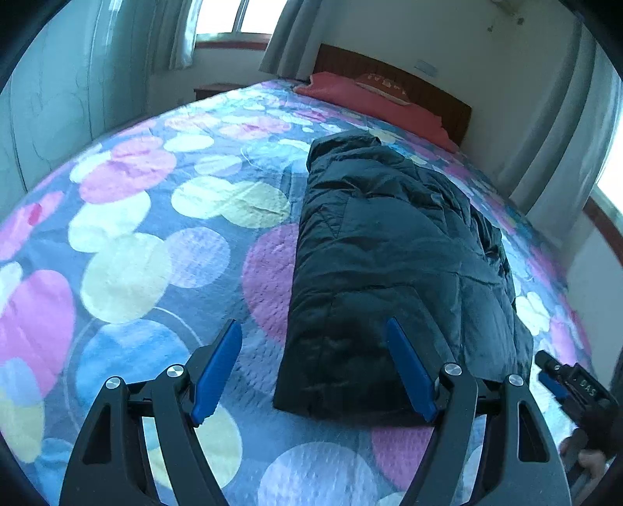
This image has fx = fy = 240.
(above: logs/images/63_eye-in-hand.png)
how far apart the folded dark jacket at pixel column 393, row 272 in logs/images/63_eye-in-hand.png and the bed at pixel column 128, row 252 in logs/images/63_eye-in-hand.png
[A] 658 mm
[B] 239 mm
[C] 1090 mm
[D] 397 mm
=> B
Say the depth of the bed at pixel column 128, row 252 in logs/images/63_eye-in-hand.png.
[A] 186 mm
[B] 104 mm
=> A
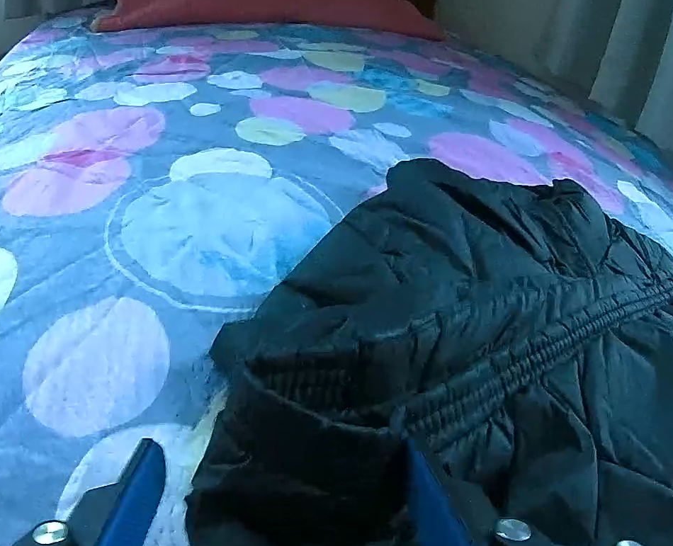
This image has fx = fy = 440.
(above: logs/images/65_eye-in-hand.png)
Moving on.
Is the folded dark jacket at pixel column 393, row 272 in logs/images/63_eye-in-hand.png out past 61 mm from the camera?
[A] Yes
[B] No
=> A
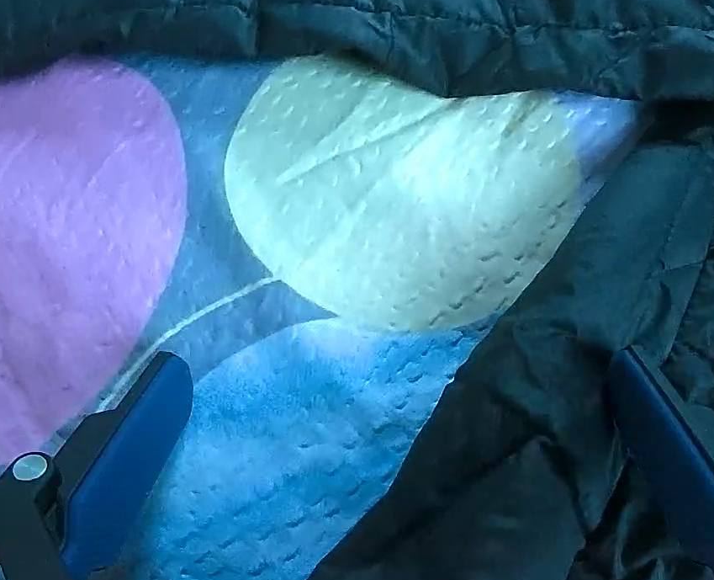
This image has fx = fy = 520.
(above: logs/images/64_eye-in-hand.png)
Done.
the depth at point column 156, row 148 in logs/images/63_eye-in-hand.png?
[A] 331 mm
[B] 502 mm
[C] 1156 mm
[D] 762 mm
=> A
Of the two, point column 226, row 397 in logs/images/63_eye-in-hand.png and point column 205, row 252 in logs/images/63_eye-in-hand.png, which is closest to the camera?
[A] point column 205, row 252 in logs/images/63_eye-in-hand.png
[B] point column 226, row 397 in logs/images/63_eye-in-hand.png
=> B
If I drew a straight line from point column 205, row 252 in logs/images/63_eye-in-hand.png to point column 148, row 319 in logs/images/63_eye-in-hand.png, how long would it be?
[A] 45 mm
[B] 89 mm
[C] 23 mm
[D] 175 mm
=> B
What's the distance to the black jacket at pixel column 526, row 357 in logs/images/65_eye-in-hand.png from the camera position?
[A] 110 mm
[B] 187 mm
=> B
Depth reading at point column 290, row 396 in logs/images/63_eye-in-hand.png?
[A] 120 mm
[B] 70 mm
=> A
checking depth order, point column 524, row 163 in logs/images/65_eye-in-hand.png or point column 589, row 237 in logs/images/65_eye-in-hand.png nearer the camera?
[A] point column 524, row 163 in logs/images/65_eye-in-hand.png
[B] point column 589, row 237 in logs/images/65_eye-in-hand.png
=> B
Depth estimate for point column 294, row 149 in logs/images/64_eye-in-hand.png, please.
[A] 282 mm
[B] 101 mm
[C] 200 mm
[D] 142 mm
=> D
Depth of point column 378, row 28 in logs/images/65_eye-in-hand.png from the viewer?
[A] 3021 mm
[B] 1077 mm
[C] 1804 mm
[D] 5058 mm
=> B
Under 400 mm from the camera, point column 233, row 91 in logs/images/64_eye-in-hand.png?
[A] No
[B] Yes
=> B
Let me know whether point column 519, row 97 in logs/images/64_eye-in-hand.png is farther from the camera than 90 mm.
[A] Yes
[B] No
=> A
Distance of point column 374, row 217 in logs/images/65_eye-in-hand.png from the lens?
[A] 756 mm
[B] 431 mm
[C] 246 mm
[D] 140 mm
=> C
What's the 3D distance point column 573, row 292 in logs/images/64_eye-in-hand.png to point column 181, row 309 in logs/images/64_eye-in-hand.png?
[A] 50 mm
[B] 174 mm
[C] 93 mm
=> C
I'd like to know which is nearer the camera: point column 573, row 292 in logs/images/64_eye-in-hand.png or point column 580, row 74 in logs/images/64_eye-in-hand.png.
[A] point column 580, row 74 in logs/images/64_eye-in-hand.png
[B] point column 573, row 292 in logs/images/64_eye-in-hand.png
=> B
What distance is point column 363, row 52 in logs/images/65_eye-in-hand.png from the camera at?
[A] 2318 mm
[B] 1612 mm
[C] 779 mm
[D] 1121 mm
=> C
